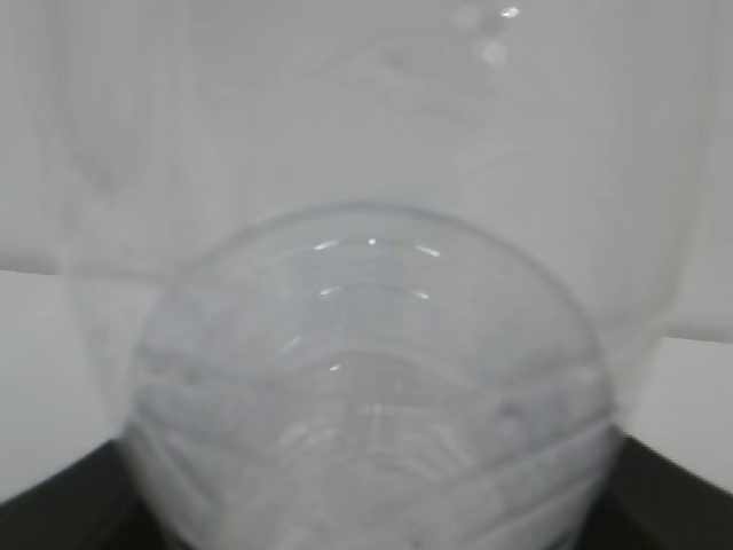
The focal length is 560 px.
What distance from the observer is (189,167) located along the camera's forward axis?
33.9cm

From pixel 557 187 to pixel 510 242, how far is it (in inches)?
1.72

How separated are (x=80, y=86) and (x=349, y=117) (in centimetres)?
15.7

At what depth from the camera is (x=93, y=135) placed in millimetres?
341

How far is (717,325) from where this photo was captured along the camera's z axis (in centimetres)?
37.3

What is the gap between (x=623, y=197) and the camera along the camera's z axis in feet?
1.093

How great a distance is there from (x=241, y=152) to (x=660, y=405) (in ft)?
0.927

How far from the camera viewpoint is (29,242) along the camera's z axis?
40.2 centimetres

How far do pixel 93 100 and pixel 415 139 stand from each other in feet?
0.621

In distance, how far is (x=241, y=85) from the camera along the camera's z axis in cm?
31.8

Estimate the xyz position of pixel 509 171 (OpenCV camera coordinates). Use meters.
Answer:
(0.083, -0.049, 0.332)

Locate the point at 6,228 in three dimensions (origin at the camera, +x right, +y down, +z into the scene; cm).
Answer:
(-25.5, -1.8, 39.8)

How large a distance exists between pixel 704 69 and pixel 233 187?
0.263 metres

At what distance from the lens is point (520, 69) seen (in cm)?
30.2

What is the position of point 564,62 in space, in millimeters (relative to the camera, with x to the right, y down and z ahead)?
(102, -101, 297)

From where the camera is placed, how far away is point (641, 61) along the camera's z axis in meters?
0.288

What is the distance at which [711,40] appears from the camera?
0.278 m

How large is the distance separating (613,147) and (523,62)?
0.234 ft
